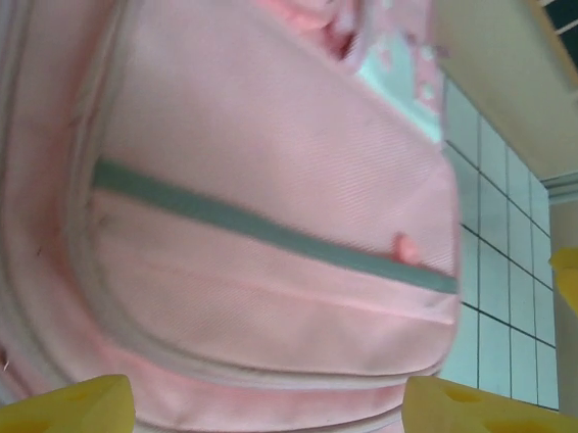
Q: Which sideways direction, right or left, would not bring the gripper nearer to the grey reflective strip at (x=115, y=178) as the camera sees it?
A: Right
Q: Using clock directions with 12 straight ahead, is the grey reflective strip nearer 3 o'clock or 9 o'clock for someone in front of the camera facing it?
A: 3 o'clock
